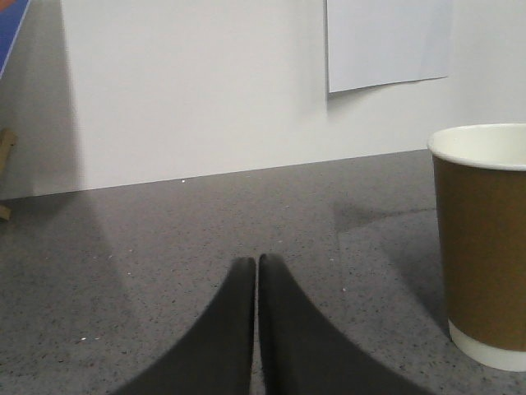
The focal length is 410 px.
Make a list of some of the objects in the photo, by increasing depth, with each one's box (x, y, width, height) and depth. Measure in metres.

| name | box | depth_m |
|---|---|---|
| brown paper cup | [428, 124, 98, 247] | 0.204 |
| white paper sheet | [327, 0, 125, 92] | 0.610 |

